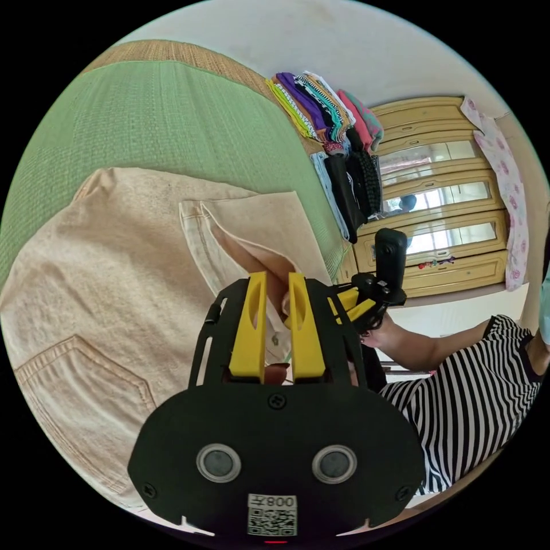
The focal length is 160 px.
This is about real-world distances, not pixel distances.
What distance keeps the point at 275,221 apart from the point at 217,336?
1.044 feet

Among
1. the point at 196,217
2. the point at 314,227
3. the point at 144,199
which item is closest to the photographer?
the point at 144,199

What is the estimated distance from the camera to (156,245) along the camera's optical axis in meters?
0.163

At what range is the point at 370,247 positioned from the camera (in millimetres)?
1657

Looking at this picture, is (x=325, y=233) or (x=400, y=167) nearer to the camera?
(x=325, y=233)

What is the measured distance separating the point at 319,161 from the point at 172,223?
2.593 feet

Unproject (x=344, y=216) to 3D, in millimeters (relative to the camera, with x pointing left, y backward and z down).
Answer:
(-334, -739, -325)

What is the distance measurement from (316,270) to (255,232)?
8.49 inches

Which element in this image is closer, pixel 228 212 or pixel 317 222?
pixel 228 212

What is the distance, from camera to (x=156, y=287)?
159mm

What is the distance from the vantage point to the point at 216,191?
0.767 ft

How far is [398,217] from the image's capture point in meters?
1.404

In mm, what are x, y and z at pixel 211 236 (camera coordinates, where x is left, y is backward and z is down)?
(101, -227, -66)

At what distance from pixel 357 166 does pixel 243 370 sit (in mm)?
1339

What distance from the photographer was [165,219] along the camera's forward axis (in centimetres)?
17.3

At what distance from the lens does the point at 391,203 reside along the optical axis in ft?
4.767

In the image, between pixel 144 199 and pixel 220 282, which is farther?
pixel 220 282

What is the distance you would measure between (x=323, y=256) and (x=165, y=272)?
493 mm

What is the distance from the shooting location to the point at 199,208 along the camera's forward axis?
211 mm

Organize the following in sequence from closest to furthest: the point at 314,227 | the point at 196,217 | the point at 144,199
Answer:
the point at 144,199 < the point at 196,217 < the point at 314,227

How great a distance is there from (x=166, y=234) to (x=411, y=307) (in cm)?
238.0

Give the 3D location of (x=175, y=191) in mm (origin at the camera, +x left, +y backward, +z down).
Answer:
(144, -176, -124)

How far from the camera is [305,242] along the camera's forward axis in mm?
424
